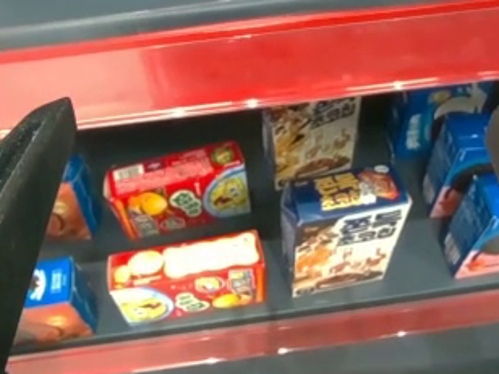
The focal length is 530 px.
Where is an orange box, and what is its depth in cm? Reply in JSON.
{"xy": [193, 277], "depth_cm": 52.7}
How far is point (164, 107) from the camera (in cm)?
25.6
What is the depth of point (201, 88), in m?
0.25
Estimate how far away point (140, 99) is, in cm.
25.3
